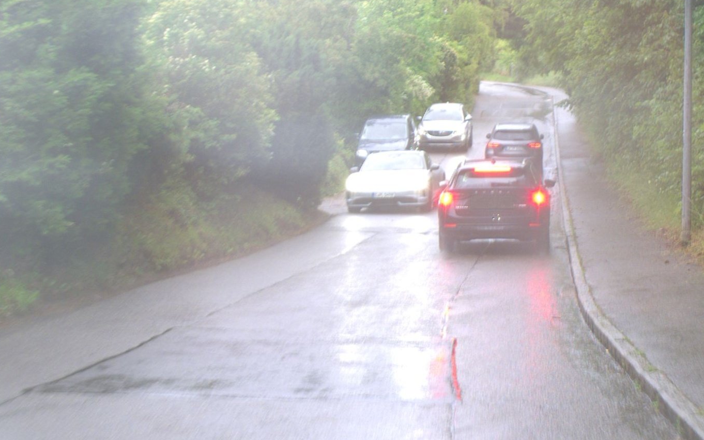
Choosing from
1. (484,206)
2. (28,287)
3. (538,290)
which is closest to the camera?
(28,287)

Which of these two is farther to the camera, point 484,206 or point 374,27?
point 374,27

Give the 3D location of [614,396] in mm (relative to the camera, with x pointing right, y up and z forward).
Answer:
(1690, -1131, 11395)

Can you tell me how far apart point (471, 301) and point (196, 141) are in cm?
606

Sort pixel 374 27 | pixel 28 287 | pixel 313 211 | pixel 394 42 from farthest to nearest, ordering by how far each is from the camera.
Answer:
pixel 374 27, pixel 394 42, pixel 313 211, pixel 28 287

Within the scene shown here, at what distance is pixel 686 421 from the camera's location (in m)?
10.1

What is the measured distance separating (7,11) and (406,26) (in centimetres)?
4262

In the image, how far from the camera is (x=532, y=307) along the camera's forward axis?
701 inches

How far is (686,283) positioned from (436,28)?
2141 inches

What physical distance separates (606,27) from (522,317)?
28.6m

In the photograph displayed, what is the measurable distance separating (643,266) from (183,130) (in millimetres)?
6303

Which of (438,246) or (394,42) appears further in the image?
(394,42)

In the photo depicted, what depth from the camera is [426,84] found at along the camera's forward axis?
6706 cm

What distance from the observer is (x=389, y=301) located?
1791 cm

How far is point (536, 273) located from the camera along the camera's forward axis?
2238 cm

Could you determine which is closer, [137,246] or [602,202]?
[137,246]

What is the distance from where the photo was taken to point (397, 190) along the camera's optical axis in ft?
132

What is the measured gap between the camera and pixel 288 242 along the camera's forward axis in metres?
27.9

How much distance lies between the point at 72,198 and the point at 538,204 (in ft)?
35.6

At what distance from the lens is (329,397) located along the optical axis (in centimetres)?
1106

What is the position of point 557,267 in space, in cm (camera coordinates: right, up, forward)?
(272, -63, 2339)

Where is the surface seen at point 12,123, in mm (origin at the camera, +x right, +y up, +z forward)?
(-3139, 886, 16441)

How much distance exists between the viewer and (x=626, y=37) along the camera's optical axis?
129 ft
